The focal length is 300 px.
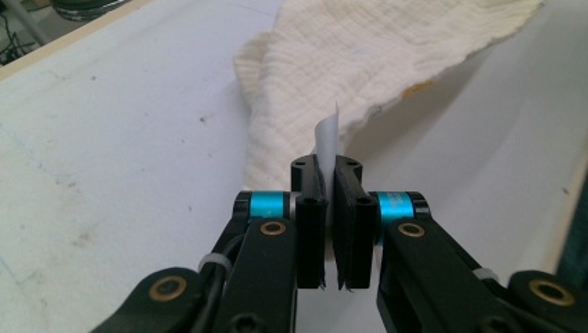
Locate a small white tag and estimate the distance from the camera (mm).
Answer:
[326,136], 118 mm

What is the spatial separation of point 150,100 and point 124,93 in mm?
35

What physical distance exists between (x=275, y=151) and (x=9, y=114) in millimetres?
302

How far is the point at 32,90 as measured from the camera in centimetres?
32.1

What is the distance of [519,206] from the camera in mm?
195

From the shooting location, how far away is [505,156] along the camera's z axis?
8.58 inches

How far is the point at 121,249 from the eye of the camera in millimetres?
203

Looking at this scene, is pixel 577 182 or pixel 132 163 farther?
pixel 132 163

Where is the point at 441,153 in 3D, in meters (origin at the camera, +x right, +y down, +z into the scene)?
(0.110, -0.010, 0.224)

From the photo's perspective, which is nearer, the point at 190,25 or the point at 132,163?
the point at 132,163

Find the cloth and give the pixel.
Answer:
(375,63)

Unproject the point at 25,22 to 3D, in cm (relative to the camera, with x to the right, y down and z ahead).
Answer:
(-119.6, -64.0, 133.5)

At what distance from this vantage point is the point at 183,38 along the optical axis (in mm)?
353

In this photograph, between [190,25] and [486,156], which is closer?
[486,156]

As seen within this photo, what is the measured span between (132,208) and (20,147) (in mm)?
146

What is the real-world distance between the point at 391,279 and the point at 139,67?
0.347m

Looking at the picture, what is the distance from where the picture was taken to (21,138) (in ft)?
0.913

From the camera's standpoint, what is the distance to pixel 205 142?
0.829ft

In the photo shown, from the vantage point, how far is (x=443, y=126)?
0.238m
